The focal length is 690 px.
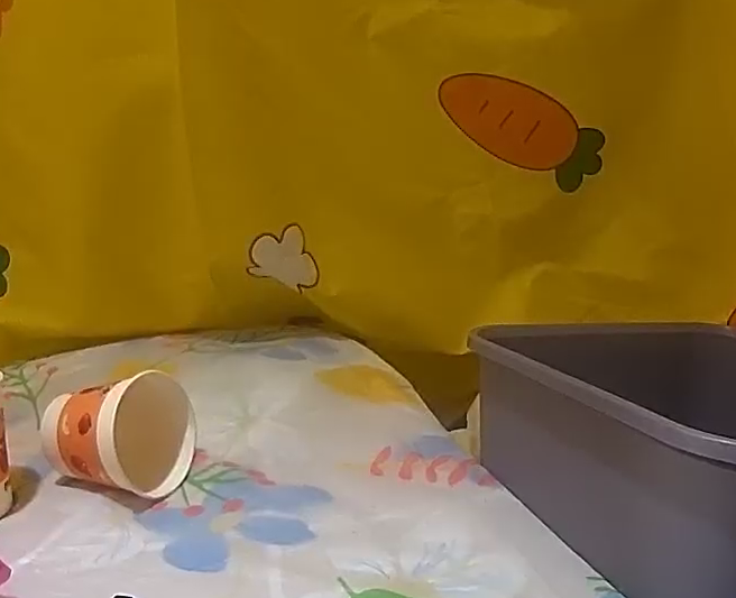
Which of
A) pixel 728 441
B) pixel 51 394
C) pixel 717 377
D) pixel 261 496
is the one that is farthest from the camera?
pixel 51 394

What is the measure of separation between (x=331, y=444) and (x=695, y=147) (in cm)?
44.2

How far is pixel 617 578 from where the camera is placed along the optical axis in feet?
0.874

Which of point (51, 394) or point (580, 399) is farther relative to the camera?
point (51, 394)

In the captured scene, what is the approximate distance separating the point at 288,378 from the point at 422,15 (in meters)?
0.350

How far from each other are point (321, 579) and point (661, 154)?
0.521m

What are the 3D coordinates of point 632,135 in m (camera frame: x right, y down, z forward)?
(0.250, -0.166, 0.626)

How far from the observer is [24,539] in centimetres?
33.2

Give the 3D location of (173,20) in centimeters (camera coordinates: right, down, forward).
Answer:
(-14.5, -20.8, 46.9)

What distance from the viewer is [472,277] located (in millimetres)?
650

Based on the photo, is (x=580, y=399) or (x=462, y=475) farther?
(x=462, y=475)

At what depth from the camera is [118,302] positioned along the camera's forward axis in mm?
580

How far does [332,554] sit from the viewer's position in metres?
0.310

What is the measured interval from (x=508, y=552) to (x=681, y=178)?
1.498 ft

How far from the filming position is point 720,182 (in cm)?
57.4

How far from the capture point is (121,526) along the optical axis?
34.4 cm

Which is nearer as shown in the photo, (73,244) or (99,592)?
(99,592)

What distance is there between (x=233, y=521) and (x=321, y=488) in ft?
0.176

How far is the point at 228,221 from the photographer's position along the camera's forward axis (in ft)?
1.750

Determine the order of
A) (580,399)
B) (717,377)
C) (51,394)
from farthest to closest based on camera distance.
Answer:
1. (51,394)
2. (717,377)
3. (580,399)

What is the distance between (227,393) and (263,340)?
0.335ft

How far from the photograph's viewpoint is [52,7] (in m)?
0.482

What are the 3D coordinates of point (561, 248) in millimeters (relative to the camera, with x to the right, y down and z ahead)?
(187, -52, 659)
